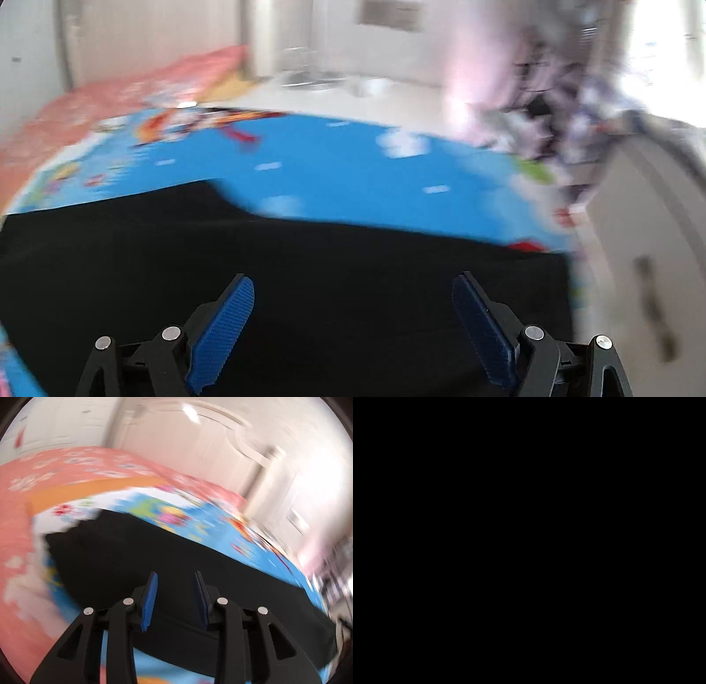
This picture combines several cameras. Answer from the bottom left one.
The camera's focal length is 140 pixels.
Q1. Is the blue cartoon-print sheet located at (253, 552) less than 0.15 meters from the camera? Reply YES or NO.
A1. NO

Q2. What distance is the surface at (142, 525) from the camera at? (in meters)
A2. 0.274 meters

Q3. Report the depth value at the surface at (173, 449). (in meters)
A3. 0.856 meters

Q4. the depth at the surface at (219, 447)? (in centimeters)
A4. 70.7 centimeters

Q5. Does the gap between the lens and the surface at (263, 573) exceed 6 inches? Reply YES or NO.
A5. YES

